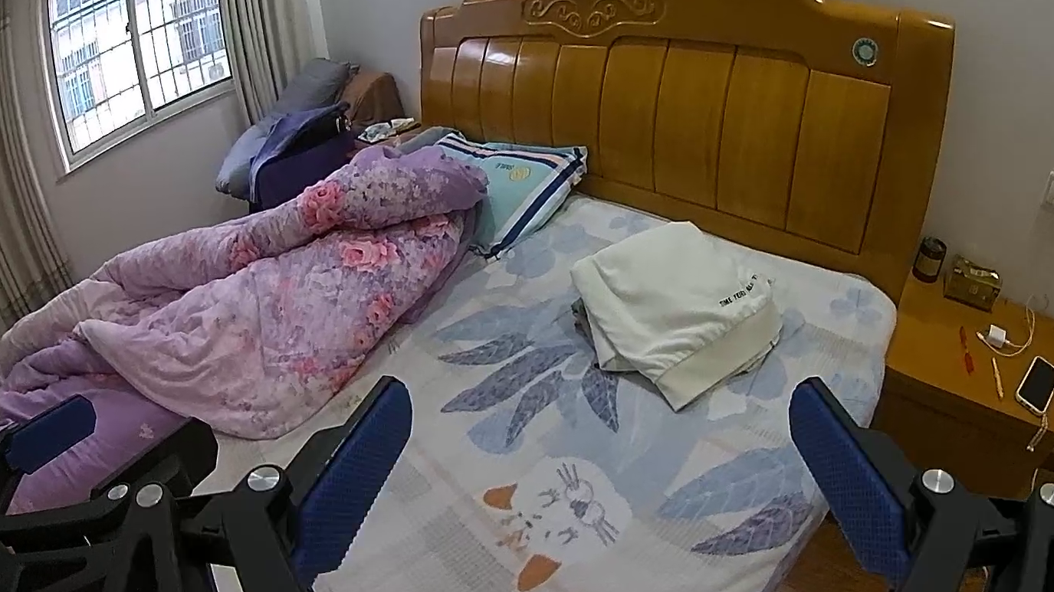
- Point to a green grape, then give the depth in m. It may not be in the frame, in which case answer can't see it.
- can't see it
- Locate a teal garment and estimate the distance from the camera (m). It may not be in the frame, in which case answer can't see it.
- can't see it
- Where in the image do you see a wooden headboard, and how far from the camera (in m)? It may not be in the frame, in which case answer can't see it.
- [690, 112], 1.03 meters
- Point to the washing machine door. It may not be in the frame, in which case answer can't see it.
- can't see it
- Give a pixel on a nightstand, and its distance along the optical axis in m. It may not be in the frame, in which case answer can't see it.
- [981, 364], 0.68 meters
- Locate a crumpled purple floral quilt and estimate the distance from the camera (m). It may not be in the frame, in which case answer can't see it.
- [253, 303], 0.78 meters
